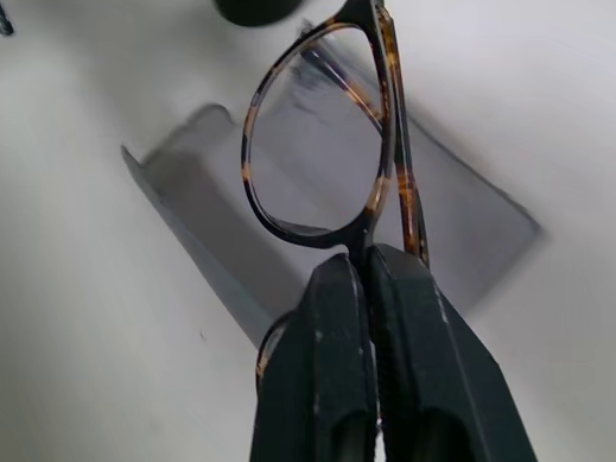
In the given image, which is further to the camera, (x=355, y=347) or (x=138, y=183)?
(x=138, y=183)

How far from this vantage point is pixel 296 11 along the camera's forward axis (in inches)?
11.28

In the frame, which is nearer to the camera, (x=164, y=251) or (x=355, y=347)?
(x=355, y=347)

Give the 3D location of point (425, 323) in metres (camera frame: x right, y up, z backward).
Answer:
(0.017, -0.013, -0.067)

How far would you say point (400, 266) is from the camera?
8.1 cm

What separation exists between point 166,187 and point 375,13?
0.18 m

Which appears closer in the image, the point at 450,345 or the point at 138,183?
the point at 450,345

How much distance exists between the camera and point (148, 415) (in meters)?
0.21

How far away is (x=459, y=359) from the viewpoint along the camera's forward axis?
0.207ft

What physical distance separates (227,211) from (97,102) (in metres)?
0.12

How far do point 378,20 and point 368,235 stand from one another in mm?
46

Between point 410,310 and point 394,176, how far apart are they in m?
0.04

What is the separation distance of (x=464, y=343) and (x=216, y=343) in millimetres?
164

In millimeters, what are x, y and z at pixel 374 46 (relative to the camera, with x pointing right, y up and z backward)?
(14, 39, -100)

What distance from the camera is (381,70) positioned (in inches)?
3.92

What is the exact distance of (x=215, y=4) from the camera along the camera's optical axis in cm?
29.0

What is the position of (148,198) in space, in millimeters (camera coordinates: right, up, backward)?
(-84, 17, -249)

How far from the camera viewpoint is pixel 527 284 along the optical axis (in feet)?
0.65

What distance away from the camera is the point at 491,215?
209 mm

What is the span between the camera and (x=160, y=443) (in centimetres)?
20.2
